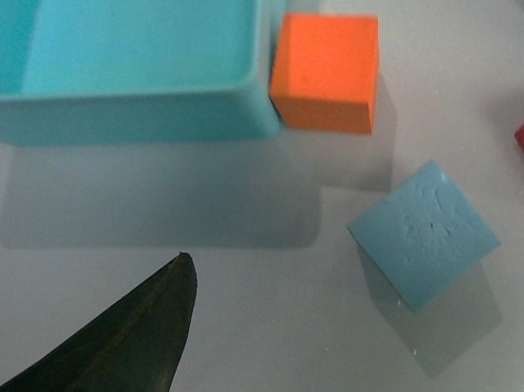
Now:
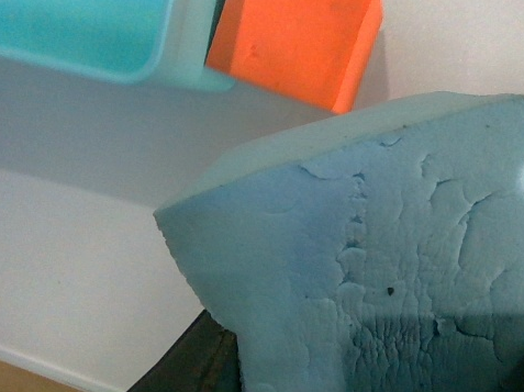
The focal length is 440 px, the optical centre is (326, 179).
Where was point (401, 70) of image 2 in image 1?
[401, 94]
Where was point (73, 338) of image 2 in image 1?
hidden
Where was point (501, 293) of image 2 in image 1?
moved
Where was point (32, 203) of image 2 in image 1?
[116, 267]
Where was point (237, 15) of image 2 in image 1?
[287, 59]
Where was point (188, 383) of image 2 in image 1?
on the gripper
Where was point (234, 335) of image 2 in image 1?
on the gripper
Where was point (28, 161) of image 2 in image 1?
[110, 233]
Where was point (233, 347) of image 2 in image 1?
on the gripper
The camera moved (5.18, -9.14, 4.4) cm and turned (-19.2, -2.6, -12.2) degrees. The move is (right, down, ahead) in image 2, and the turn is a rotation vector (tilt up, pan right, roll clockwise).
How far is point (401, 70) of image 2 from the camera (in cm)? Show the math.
Same point in image 1: (401, 94)
Lens distortion: small
With the camera's turn undone = (401, 94) rotated by (19.2, 2.6, 12.2) degrees = (469, -53)
Disparity in y = -53 - 70 = -123 px
Pixels from centre = -53 - 179 = -232 px
Depth = (focal length * move down - pixels from centre * move ahead) / disparity = (440 * (-9.14) - (-232) * 4.4) / (-123) = (-4021.6 - (-1020.8)) / (-123) = -3000.8 / (-123) = 24.4 cm
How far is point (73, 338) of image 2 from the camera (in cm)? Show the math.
Same point in image 1: hidden, so can't triangulate
Estimated depth: about 28.1 cm
